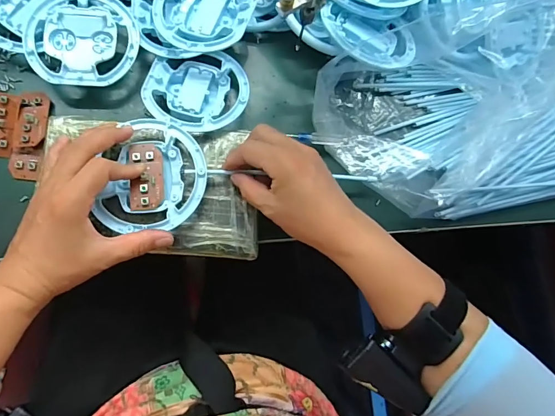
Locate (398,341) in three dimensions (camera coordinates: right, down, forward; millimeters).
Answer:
(95, 104, 317)

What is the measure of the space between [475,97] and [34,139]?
1.486 ft

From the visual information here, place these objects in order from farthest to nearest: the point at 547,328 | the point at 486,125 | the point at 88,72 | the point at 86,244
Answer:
the point at 547,328 → the point at 486,125 → the point at 88,72 → the point at 86,244

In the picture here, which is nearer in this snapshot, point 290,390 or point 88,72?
point 88,72

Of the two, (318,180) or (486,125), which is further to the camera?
(486,125)

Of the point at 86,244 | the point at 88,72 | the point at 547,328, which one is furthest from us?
the point at 547,328

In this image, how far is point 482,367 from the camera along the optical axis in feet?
1.034

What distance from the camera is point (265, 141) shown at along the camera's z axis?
0.323 m

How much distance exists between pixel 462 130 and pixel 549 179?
0.114 meters

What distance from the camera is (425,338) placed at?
1.008 ft

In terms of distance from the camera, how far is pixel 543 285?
3.617 feet

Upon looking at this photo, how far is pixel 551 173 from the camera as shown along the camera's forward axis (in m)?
0.430

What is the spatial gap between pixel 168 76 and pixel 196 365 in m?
0.285

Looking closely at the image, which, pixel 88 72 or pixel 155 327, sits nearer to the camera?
pixel 88 72

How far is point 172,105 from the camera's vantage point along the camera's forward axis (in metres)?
0.373

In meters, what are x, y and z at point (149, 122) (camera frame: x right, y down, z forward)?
(-0.119, -0.080, 0.350)

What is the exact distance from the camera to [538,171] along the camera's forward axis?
0.423 metres

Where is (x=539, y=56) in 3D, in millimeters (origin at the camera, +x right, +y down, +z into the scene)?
(296, -173, 436)

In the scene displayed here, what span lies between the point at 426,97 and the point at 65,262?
399 millimetres

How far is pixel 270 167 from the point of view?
1.005ft

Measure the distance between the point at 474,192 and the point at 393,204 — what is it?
0.265ft

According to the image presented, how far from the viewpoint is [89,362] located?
423 millimetres

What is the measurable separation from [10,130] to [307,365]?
476mm
